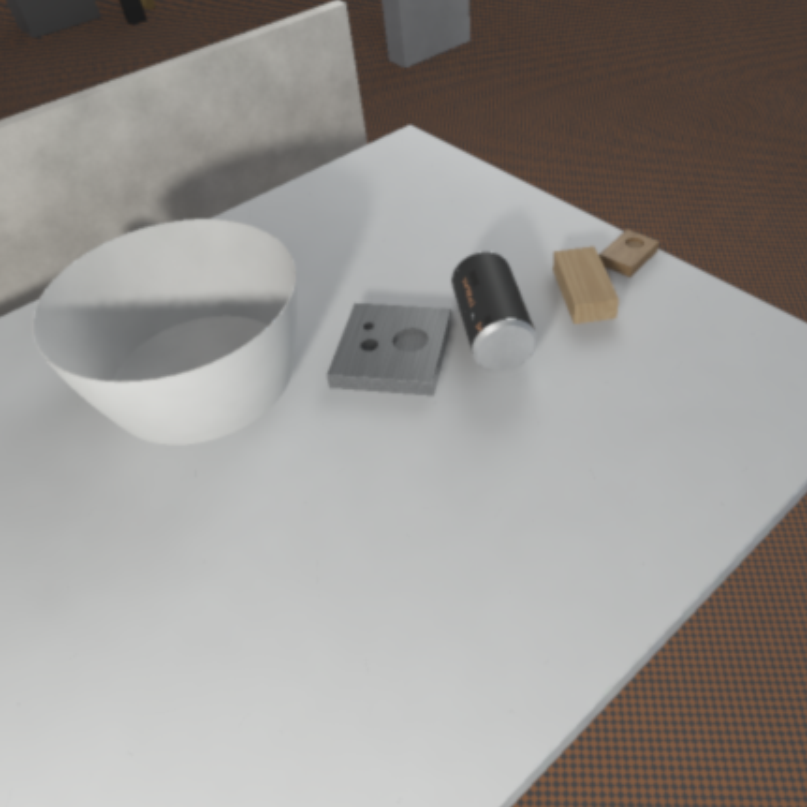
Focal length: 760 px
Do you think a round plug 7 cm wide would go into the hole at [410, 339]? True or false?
False.
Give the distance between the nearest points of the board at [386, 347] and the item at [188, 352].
Around 4 cm.
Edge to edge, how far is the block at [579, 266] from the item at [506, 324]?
Around 5 cm.
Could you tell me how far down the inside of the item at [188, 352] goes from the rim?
Around 11 cm.
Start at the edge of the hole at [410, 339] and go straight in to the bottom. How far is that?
Around 1 cm.
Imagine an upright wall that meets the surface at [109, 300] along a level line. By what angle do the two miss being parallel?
Around 14°.
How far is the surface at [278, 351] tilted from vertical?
Around 12°.
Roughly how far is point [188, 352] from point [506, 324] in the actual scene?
Around 34 cm.
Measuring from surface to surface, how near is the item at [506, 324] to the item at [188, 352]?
Around 16 cm.
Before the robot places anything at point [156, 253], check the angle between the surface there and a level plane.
Around 79°.
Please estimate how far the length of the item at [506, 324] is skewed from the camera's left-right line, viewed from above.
Around 82°.
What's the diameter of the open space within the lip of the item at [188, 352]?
Around 24 cm.
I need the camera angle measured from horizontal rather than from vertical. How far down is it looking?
Around 46°.
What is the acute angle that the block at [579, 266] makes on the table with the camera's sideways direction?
Around 84°.
